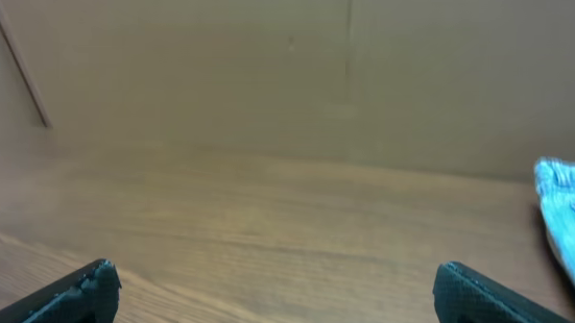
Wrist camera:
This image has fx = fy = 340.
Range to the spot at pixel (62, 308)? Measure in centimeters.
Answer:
about 7.0 cm
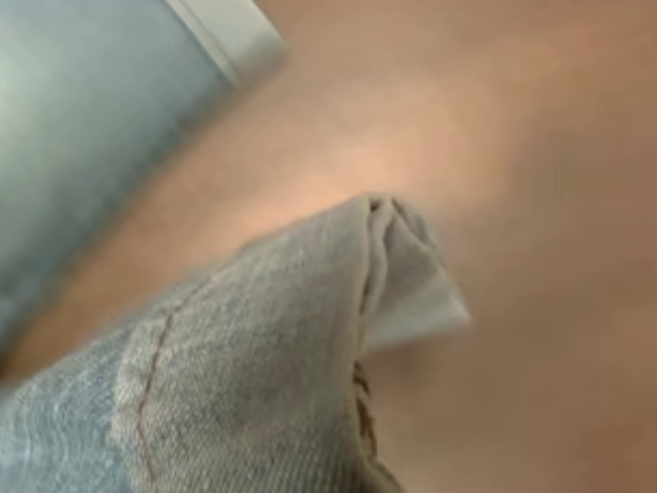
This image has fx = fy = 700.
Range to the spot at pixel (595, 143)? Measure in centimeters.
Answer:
about 34.0 cm
